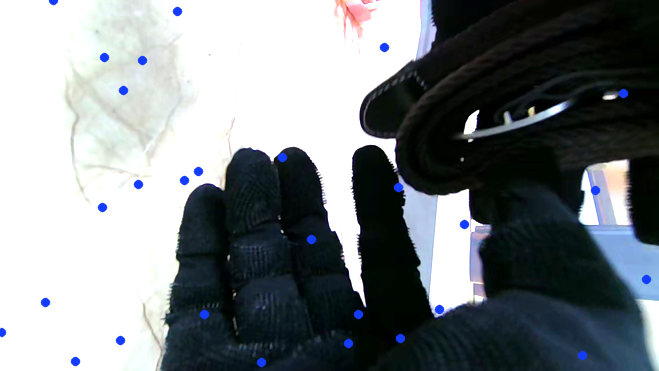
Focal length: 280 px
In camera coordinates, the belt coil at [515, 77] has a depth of 9.1 centimetres.
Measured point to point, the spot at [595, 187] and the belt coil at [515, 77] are 40.8 centimetres apart.
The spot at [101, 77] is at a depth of 11.9 centimetres.
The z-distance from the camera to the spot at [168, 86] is 14.6 centimetres.
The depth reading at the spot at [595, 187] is 36.9 centimetres.
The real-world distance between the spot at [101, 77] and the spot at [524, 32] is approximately 16.2 centimetres.
